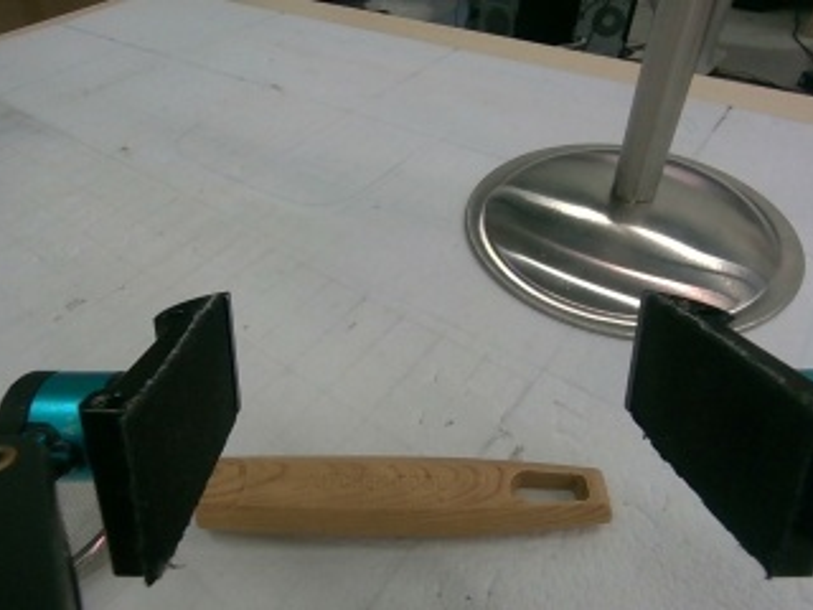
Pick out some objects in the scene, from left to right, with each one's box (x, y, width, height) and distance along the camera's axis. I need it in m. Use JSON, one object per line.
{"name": "wooden handle utensil", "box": [196, 458, 416, 78], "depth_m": 0.155}
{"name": "metal paper towel holder", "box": [467, 0, 338, 338], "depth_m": 0.241}

